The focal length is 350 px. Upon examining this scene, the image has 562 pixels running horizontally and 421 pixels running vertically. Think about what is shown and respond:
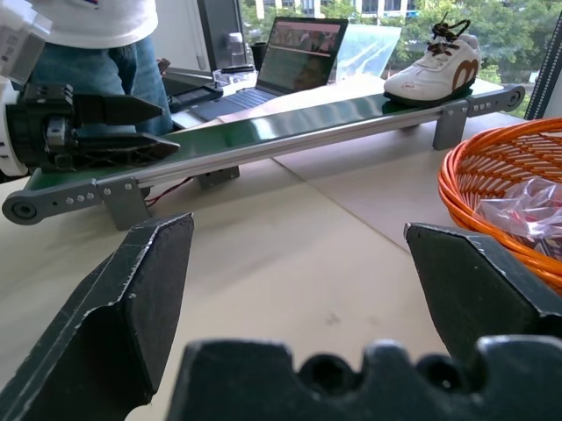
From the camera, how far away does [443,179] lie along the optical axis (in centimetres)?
29.9

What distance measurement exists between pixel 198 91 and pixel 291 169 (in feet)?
1.808

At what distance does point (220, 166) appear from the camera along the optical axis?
358 millimetres

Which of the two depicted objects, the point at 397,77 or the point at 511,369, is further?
the point at 397,77

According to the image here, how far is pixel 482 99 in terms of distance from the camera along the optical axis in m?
0.451

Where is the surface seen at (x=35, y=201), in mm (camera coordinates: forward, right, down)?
(297, -207, -9)

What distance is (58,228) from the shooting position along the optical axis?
0.400 m

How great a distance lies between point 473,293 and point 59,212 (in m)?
0.342

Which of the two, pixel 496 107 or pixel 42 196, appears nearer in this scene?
pixel 42 196

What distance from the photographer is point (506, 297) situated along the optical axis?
0.064m

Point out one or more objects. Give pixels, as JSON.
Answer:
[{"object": "person", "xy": [104, 35]}]

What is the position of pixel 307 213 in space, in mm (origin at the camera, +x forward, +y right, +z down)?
(381, 34, 2)

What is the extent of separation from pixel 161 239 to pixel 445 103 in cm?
46.4

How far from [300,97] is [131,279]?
2.033 feet

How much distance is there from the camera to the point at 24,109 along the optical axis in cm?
26.4

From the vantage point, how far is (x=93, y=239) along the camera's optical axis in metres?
0.377

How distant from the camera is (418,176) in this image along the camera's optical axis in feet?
1.368

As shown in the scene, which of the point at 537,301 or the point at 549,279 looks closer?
the point at 537,301
